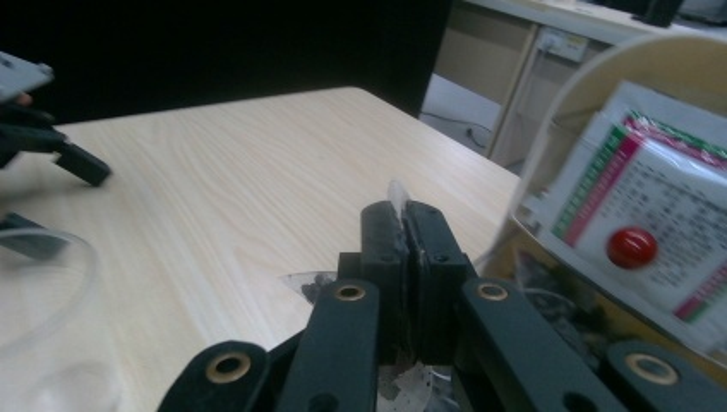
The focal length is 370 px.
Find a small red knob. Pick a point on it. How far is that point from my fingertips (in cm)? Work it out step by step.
Where the fingertips would meet: at (392, 227), depth ≈ 11.2 cm
Small red knob: at (631, 249), depth ≈ 14.5 cm
Forward = object depth - fingertip depth = 14.5 - 11.2 = 3.3 cm
Right of the fingertips ≈ 9.7 cm
Down from the fingertips ≈ 1.1 cm
Distance = √(forward² + right² + down²) = √(3.3² + 9.7² + 1.1²) = 10.3 cm
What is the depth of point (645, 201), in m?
0.148
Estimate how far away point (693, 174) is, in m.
0.135
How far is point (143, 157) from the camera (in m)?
0.388
